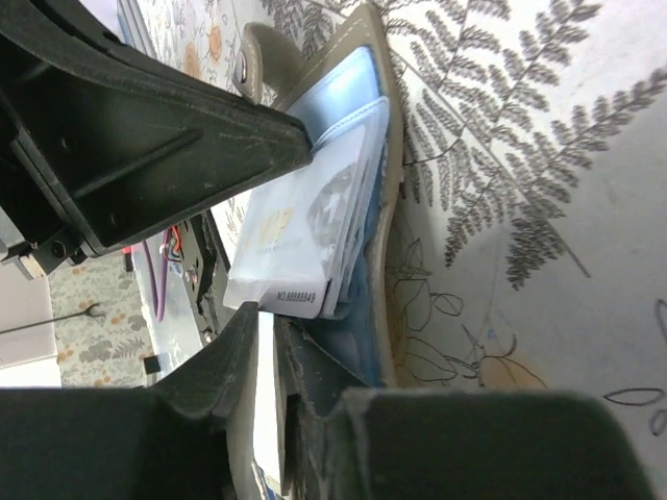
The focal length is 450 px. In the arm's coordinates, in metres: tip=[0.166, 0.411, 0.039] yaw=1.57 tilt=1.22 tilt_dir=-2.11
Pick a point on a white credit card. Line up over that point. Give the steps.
White credit card: pixel (301, 224)
Spot straight below the gripper: (348, 293)
Gap right in the image ≈ 0.002 m
Gap up in the image ≈ 0.029 m
Image right, in the arm's axes = (cos(yaw), sin(yaw)) = (cos(1.57), sin(1.57)) = (0.001, 1.000)
Image up, in the arm's axes = (-sin(yaw), cos(yaw)) = (-1.000, 0.001)
Move = gap right * image right + gap up * image up = 0.002 * (0.001, 1.000) + 0.029 * (-1.000, 0.001) = (-0.029, 0.002) m
Goal = tip + move = (0.166, 0.411) + (-0.029, 0.002) = (0.137, 0.413) m
Length of the move = sqrt((-0.029)^2 + 0.002^2) = 0.029 m
Lined up before the move (within 0.02 m)? 0.029 >= 0.02, so no
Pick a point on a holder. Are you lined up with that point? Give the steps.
Holder: pixel (365, 115)
Spot straight below the gripper: (348, 293)
Gap right in the image ≈ 0.013 m
Gap up in the image ≈ 0.062 m
Image right, in the arm's axes = (cos(yaw), sin(yaw)) = (cos(1.57), sin(1.57)) = (0.001, 1.000)
Image up, in the arm's axes = (-sin(yaw), cos(yaw)) = (-1.000, 0.001)
Move = gap right * image right + gap up * image up = 0.013 * (0.001, 1.000) + 0.062 * (-1.000, 0.001) = (-0.062, 0.013) m
Goal = tip + move = (0.166, 0.411) + (-0.062, 0.013) = (0.104, 0.424) m
Length of the move = sqrt((-0.062)^2 + 0.013^2) = 0.063 m
Lined up (within 0.02 m)? 0.063 >= 0.02, so no
